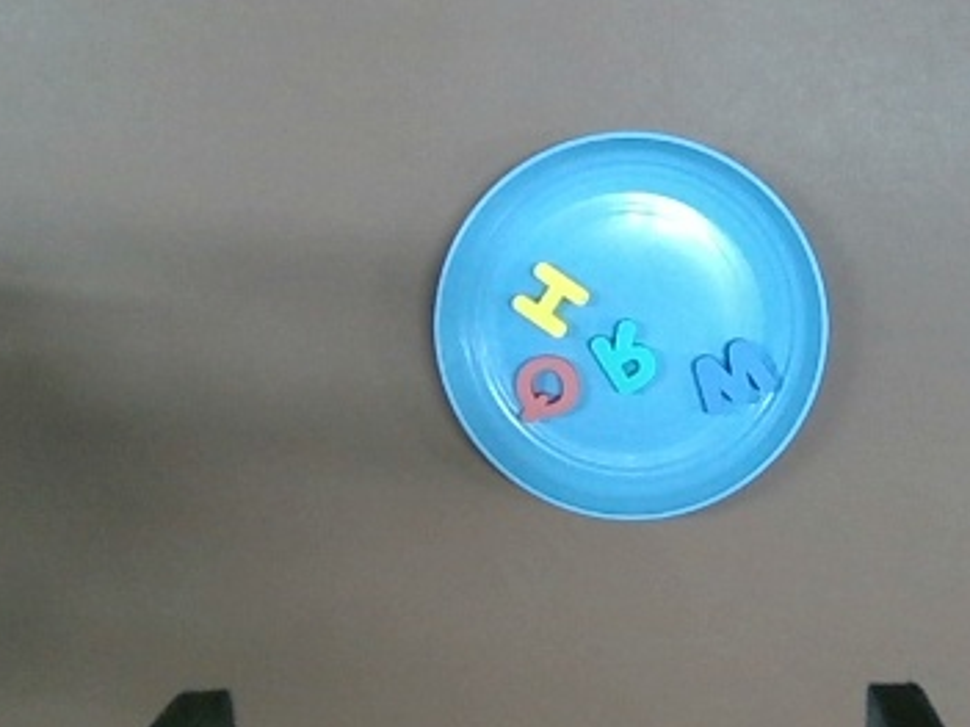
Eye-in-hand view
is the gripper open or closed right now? it's open, with its two fingertips far apart at the bottom of the view.
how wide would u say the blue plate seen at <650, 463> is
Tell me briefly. 20.0 cm
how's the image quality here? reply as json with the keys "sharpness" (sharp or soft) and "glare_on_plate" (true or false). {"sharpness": "soft", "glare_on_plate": true}
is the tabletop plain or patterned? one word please plain
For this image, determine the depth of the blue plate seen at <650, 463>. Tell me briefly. Roughly 56.2 cm from the viewpoint.
